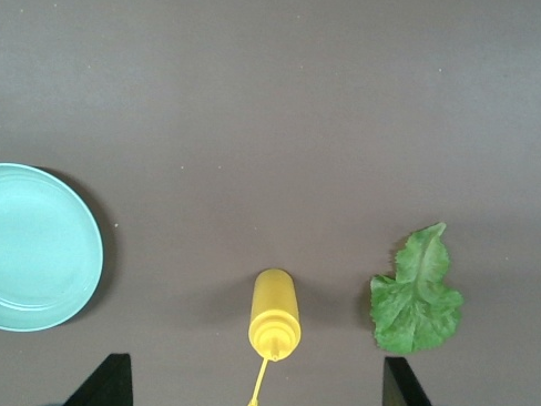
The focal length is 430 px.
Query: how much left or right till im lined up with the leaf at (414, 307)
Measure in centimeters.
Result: Approximately 16.8 cm to the right.
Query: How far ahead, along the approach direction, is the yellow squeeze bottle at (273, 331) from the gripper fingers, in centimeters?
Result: About 21.0 cm, forward only.
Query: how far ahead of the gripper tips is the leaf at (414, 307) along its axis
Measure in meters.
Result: Roughly 0.355 m ahead of the tips.
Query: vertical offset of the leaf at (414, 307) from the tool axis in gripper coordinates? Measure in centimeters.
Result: Shift 10.3 cm down.
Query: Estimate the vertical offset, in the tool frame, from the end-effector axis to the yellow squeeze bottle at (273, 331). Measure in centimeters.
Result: It's 7.2 cm down.
